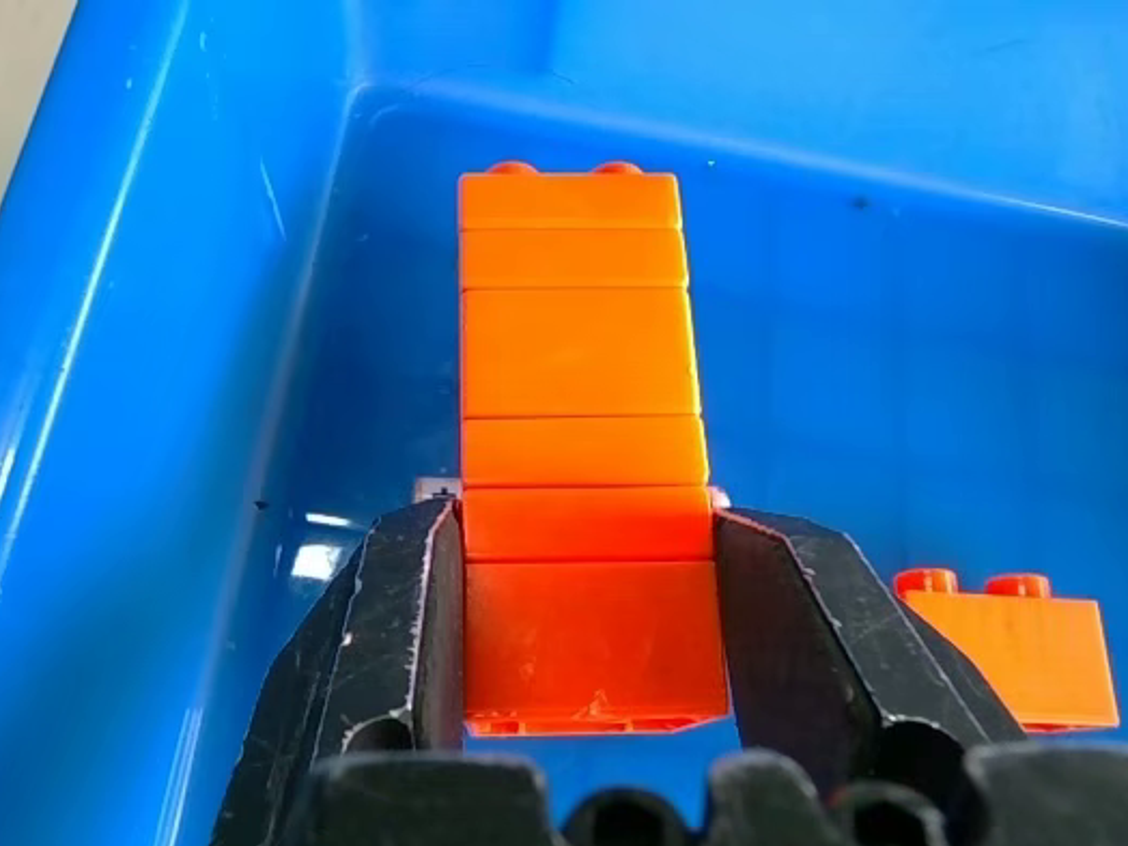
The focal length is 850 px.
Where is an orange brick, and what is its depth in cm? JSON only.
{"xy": [567, 450], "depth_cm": 10.5}
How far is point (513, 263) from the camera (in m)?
0.114
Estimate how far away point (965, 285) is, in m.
0.157
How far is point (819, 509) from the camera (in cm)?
12.9
